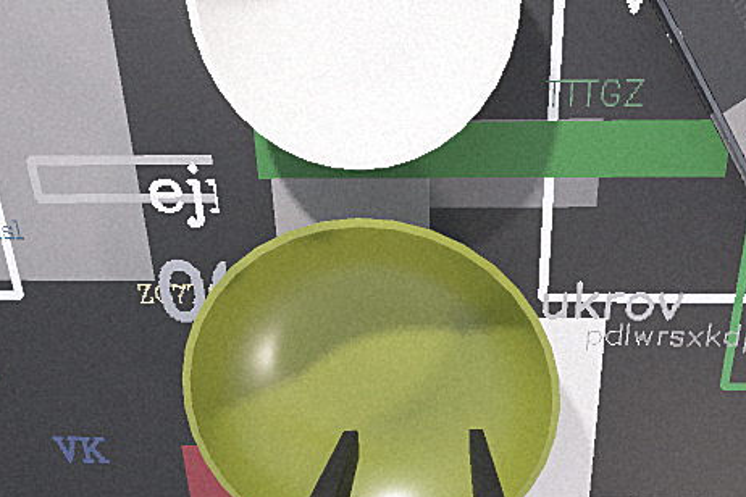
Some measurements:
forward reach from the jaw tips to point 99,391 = 0.079 m
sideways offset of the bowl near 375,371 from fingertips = 0.022 m to the left
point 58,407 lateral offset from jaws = 0.180 m to the left
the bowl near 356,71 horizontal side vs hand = left
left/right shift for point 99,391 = 0.158 m to the left
